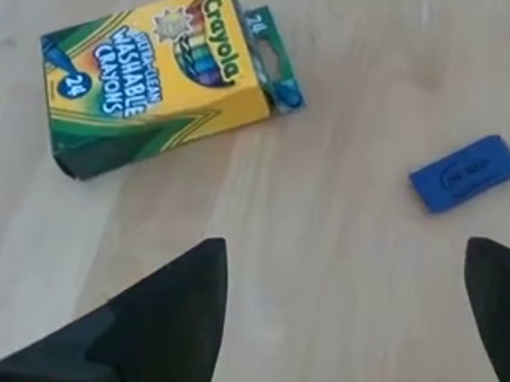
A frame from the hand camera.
Gripper needs to go left or right to reach the eraser? Answer: Right
From the tips of the fingers, how far forward along the approach axis is the eraser? I need it in millimetres. Answer: 117 millimetres
